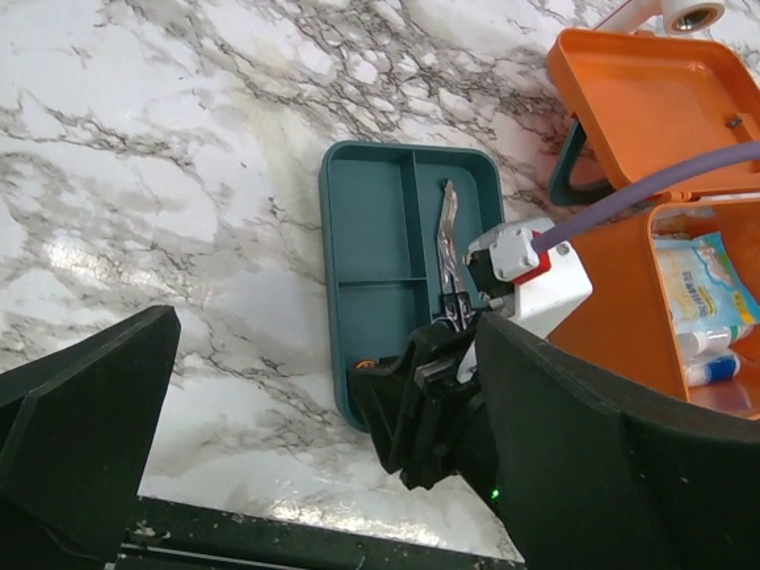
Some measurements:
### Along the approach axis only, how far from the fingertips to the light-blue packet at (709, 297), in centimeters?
Approximately 18.2cm

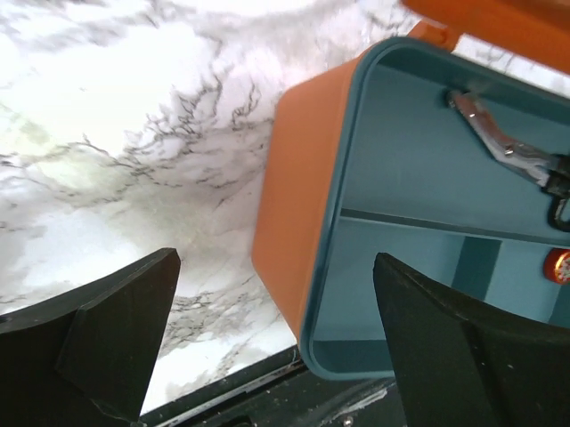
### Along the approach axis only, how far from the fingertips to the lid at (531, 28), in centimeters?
Approximately 5.5cm

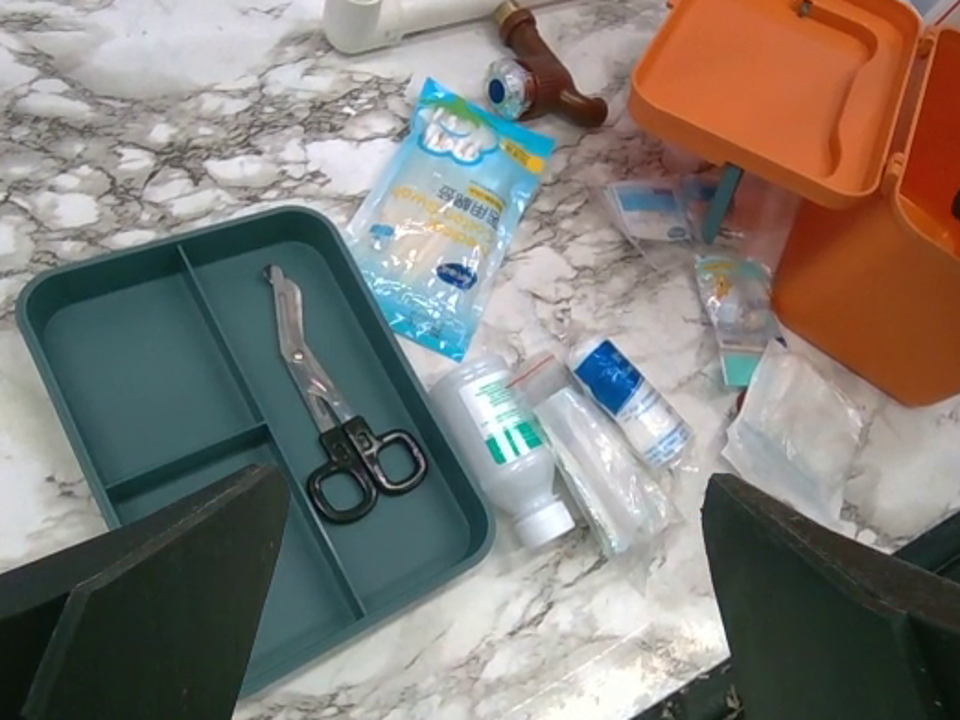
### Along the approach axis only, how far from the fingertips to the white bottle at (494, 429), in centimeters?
Approximately 14.0cm

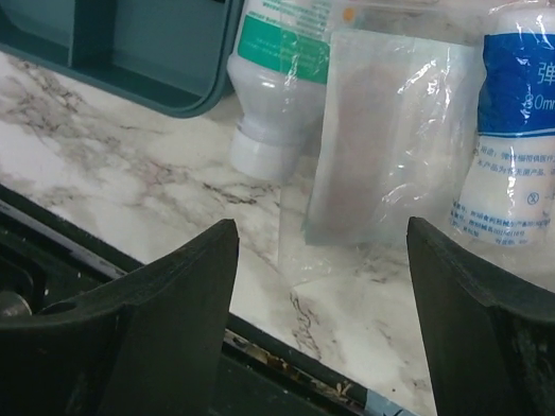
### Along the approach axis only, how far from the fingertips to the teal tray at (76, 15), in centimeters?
Approximately 9.3cm

